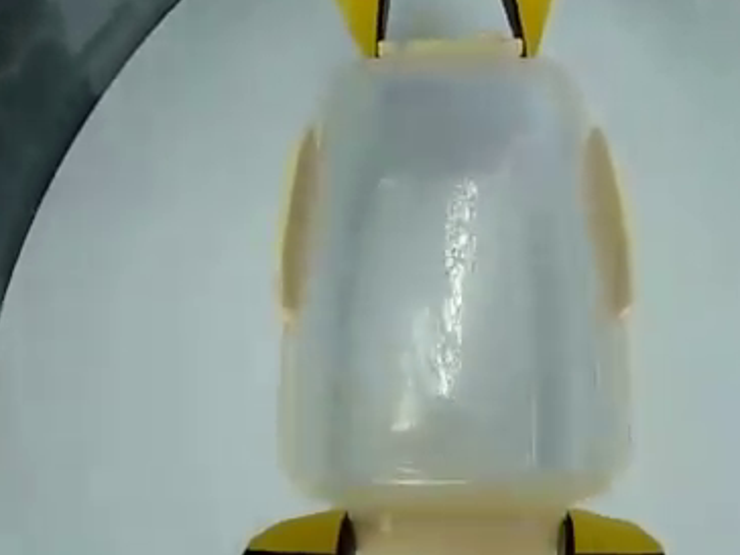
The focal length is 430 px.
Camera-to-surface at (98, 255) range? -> about 25.3 cm
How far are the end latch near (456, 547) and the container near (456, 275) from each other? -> about 12.7 cm
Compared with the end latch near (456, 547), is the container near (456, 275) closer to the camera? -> no
